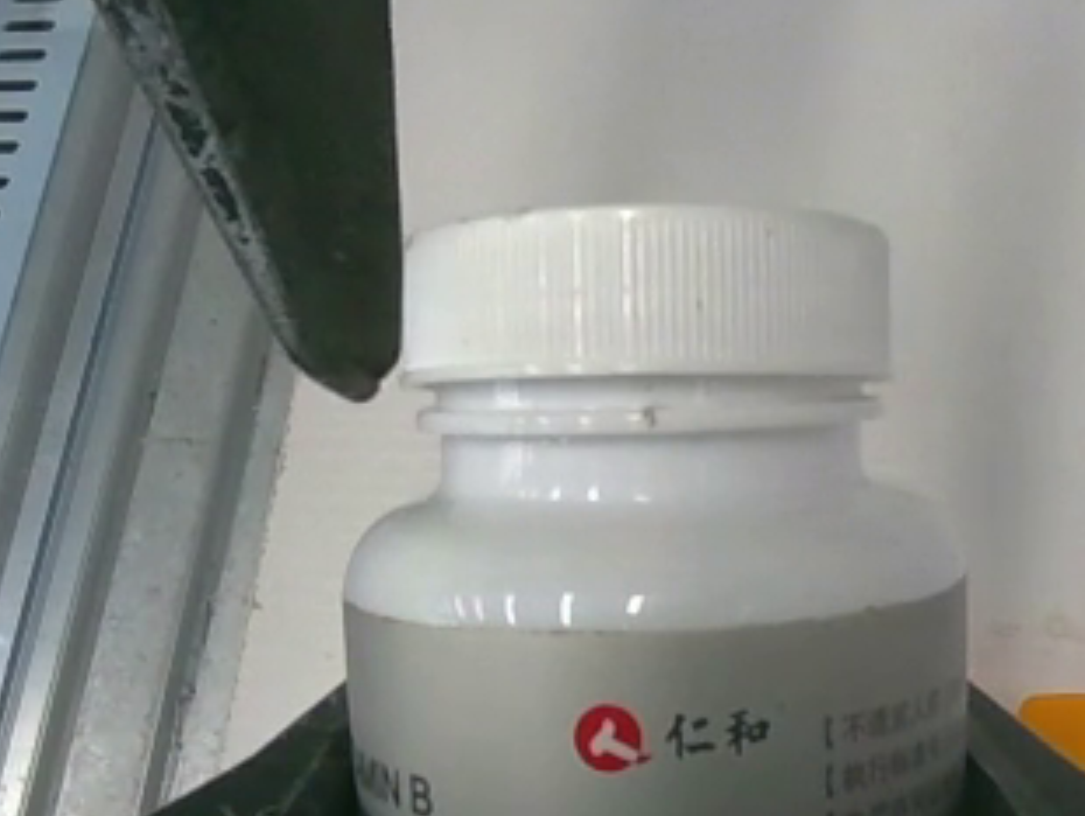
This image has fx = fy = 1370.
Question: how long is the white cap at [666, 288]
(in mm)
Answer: 37 millimeters

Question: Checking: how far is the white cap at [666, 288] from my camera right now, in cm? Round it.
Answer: 9 centimeters

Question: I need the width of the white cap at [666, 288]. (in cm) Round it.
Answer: 1 centimeter

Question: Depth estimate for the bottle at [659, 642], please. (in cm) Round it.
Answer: 9 centimeters

